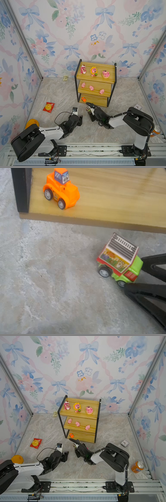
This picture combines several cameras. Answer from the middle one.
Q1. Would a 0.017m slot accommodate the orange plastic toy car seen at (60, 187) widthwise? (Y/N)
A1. N

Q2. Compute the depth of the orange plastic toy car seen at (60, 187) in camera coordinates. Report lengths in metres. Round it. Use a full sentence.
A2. The camera depth at the orange plastic toy car seen at (60, 187) is 0.18m.

